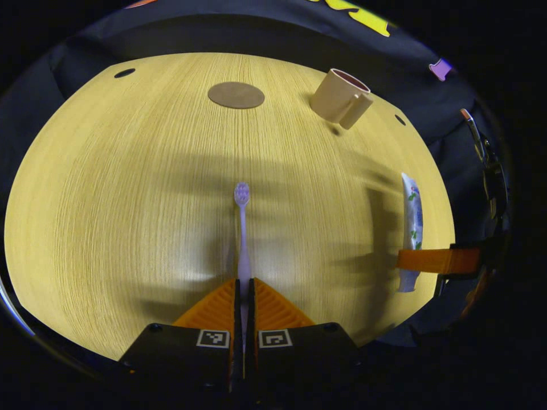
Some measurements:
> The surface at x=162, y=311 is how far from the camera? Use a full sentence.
Looking through the camera, the surface at x=162, y=311 is about 118 millimeters away.
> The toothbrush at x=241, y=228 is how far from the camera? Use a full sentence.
Looking through the camera, the toothbrush at x=241, y=228 is about 155 millimeters away.
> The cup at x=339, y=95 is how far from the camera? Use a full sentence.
Looking through the camera, the cup at x=339, y=95 is about 236 millimeters away.
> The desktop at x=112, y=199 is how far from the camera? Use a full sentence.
Looking through the camera, the desktop at x=112, y=199 is about 134 millimeters away.
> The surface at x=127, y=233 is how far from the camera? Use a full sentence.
Looking through the camera, the surface at x=127, y=233 is about 132 millimeters away.
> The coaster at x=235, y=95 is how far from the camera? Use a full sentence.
Looking through the camera, the coaster at x=235, y=95 is about 242 millimeters away.
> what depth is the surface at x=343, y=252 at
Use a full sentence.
Relative to the camera, the surface at x=343, y=252 sits at a depth of 200 millimeters.
